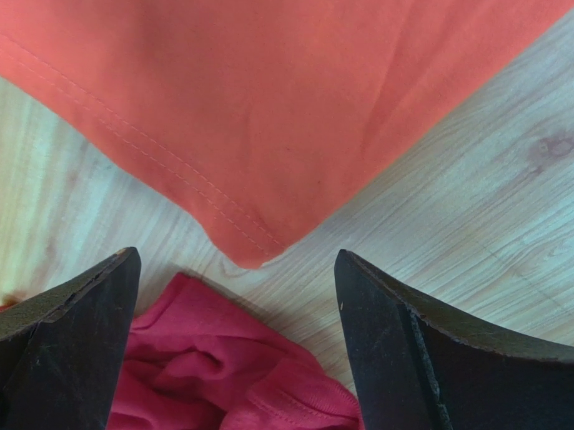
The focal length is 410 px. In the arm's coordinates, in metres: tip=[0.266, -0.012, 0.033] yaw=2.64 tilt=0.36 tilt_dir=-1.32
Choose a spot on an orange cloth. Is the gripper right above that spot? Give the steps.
Orange cloth: pixel (255, 90)
Spot straight below the gripper: (253, 225)
Error right in the picture ~ 0.000 m
Error up in the picture ~ 0.057 m
Picture right, in the arm's axes = (cos(yaw), sin(yaw)) = (cos(2.64), sin(2.64)) = (-0.877, 0.481)
Picture up, in the arm's axes = (-sin(yaw), cos(yaw)) = (-0.481, -0.877)
Move = error right * picture right + error up * picture up = 0.000 * (-0.877, 0.481) + 0.057 * (-0.481, -0.877) = (-0.027, -0.050) m
Target = tip + move = (0.266, -0.012) + (-0.027, -0.050) = (0.239, -0.062) m
Length of the move = sqrt((-0.027)**2 + (-0.050)**2) = 0.057 m
Lined up (within 0.02 m)? 0.057 >= 0.02, so no
